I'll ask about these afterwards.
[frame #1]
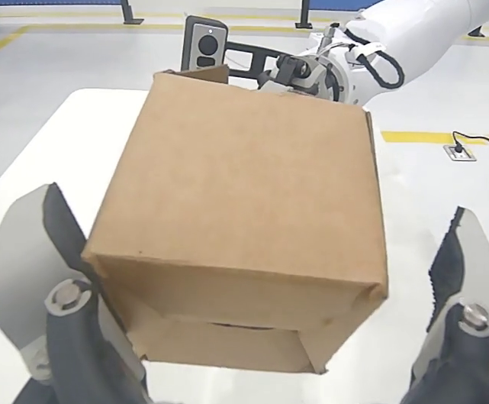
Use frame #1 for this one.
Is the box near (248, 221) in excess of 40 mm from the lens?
yes
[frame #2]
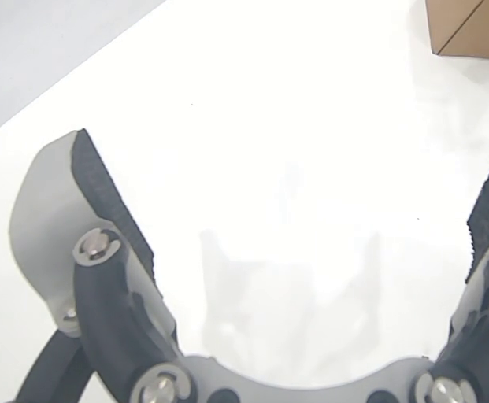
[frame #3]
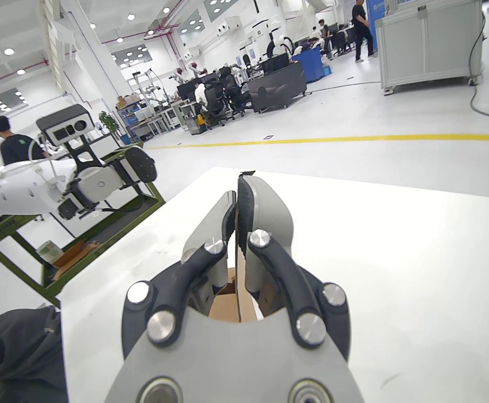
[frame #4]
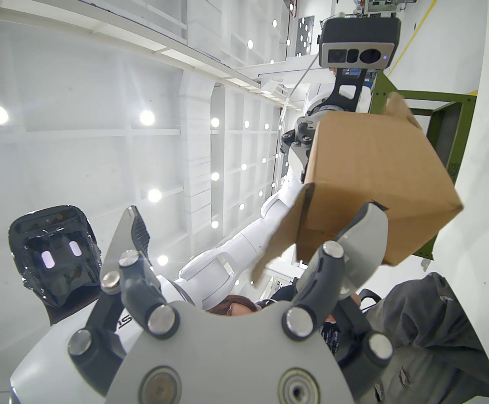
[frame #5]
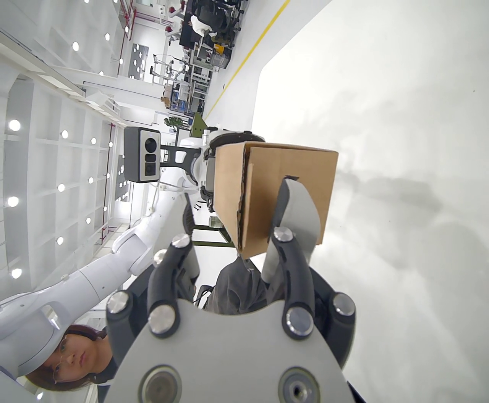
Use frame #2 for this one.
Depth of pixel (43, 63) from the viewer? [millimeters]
about 1000 mm
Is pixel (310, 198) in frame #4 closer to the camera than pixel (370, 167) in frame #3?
yes
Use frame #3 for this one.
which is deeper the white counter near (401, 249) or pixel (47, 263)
pixel (47, 263)
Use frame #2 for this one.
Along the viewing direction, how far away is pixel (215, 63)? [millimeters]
about 306 mm
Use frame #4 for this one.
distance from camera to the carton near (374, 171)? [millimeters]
about 110 mm
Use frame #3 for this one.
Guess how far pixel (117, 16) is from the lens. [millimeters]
about 4605 mm
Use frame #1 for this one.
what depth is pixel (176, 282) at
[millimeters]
about 91 mm
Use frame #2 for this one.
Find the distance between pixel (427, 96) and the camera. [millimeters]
about 301 mm
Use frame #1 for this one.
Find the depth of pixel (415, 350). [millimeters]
about 347 mm
